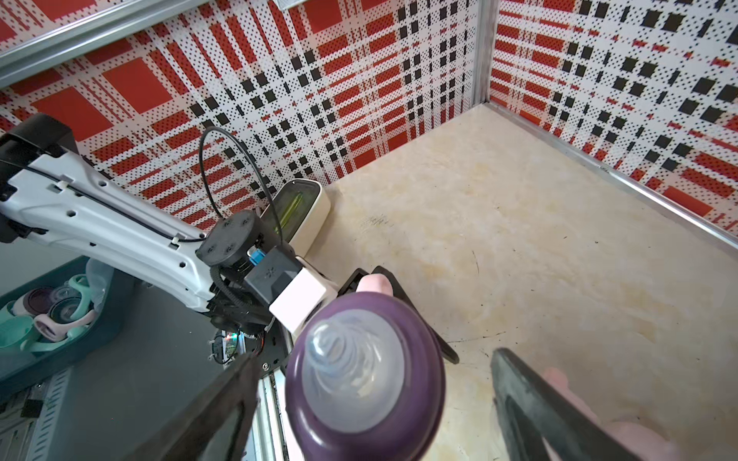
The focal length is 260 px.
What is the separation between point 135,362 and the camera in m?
0.531

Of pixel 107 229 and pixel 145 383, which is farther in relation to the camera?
pixel 145 383

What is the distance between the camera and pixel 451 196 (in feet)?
1.984

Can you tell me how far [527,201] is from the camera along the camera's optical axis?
0.555 m

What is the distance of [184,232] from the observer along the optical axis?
283mm

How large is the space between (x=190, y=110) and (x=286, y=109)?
190 mm

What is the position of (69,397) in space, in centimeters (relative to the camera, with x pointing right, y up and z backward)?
(-60.7, -32.1, -51.8)

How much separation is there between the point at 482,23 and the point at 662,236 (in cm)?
59.4

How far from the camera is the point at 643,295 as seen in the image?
0.414m

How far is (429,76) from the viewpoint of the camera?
713 millimetres

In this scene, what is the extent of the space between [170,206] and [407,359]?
72.3 centimetres

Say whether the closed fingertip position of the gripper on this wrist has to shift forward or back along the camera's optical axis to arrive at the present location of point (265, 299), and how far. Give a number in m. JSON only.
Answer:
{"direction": "forward", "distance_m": 0.058}

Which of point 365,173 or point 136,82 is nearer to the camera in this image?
point 136,82

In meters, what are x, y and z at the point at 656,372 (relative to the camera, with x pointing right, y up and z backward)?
(0.396, -0.189, -0.358)

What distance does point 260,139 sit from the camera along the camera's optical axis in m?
0.615

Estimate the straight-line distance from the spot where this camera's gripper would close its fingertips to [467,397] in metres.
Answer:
0.371

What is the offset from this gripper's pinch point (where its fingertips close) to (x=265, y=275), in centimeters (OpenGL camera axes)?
(-6.7, 2.2, -6.6)

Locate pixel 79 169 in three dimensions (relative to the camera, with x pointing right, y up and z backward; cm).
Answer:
(-26.5, 4.8, -23.4)

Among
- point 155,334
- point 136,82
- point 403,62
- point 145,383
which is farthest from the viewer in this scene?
point 403,62

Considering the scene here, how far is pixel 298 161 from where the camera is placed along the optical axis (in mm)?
693

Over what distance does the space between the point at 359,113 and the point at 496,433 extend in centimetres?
67.2

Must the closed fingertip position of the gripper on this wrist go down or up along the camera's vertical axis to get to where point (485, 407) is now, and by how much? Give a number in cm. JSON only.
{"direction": "down", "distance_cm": 19.2}

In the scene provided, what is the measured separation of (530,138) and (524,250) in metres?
0.319

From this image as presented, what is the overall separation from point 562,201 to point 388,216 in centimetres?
36.7

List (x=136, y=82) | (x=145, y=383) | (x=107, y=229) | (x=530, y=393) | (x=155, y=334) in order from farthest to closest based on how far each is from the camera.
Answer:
(x=155, y=334) > (x=145, y=383) > (x=136, y=82) > (x=107, y=229) > (x=530, y=393)

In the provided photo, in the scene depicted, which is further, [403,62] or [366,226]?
[403,62]

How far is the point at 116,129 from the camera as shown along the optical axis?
18.91 inches
